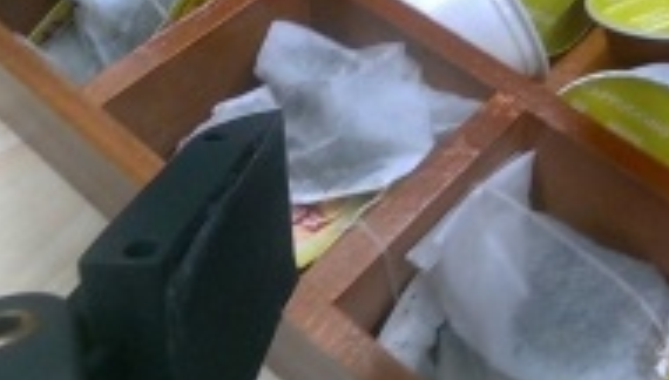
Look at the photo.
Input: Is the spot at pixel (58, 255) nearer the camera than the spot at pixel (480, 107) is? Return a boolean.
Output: false
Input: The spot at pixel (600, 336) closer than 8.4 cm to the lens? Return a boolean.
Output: false
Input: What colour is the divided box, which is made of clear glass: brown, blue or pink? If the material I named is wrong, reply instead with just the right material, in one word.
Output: Wood
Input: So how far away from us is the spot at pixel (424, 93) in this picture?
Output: about 15.6 cm
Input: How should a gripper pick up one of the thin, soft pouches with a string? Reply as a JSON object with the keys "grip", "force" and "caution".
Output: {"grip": "pinch a loose fold or edge of the pouch", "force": "gentle", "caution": "avoid tearing the thin material or snagging the string"}
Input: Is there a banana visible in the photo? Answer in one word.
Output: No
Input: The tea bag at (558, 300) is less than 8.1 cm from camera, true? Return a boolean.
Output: false
